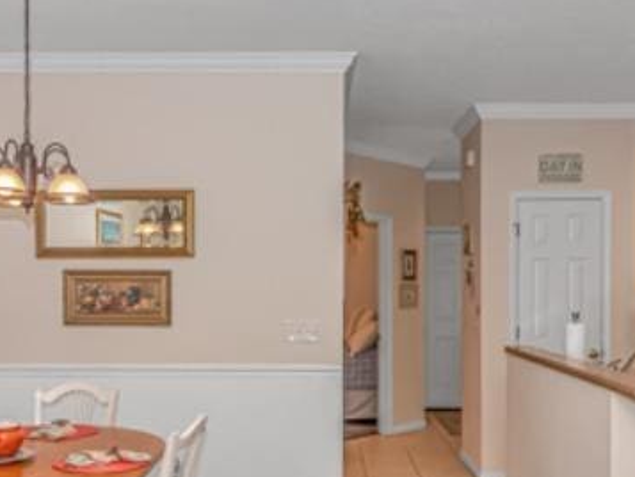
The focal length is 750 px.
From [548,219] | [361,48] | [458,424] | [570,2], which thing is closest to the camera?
[570,2]

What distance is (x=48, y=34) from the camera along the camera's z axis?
394 cm

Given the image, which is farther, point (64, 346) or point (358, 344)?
point (358, 344)

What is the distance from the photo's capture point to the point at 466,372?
5880mm

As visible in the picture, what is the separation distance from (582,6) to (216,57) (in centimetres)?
192

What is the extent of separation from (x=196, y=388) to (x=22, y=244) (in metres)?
1.31

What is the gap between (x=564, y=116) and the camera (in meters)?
5.43

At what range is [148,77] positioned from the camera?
434 centimetres

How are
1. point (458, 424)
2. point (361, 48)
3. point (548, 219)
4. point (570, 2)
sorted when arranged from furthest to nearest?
point (458, 424) → point (548, 219) → point (361, 48) → point (570, 2)

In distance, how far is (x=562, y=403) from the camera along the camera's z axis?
343 cm

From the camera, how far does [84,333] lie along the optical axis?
4231 millimetres

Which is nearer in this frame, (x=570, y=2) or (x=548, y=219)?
(x=570, y=2)

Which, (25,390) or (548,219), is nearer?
(25,390)

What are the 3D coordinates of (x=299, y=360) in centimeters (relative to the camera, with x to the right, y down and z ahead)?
(-10, 70, 425)

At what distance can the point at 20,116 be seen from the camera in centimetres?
433

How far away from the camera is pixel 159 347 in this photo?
4238 mm

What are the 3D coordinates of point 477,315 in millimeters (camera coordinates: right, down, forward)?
(1174, 575, 5504)

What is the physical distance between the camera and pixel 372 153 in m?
6.92

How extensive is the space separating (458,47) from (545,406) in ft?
6.42

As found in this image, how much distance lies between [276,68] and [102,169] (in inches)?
45.4

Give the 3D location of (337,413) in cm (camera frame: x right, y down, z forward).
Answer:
(11, 101, 423)

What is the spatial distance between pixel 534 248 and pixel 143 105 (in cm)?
290

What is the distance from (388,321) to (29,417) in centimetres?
368
